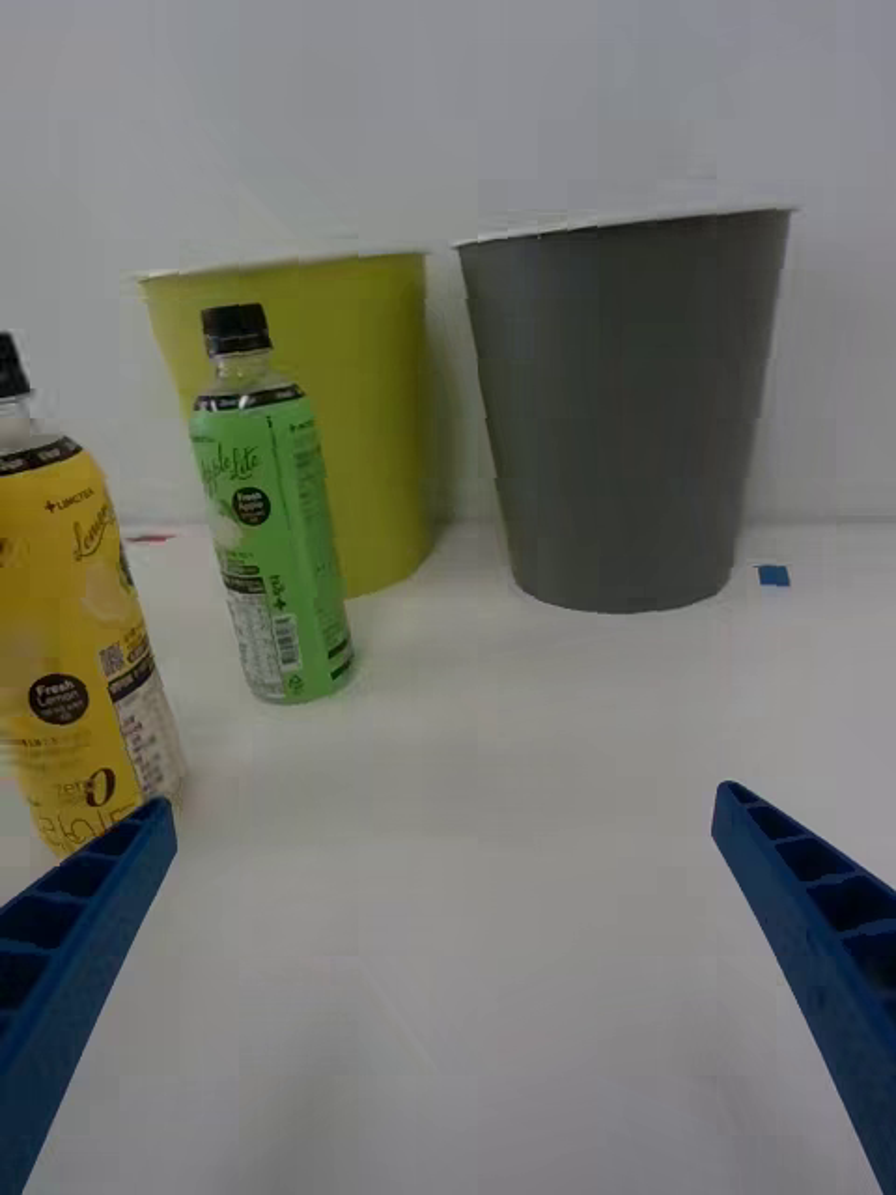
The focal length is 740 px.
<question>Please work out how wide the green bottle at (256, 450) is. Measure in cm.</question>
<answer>about 5.9cm</answer>
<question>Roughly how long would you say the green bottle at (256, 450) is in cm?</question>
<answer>about 20.3cm</answer>
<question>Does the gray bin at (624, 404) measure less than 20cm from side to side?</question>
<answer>yes</answer>
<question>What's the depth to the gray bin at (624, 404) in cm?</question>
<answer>about 40.8cm</answer>
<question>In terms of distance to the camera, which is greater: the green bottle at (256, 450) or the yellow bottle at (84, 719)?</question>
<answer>the green bottle</answer>
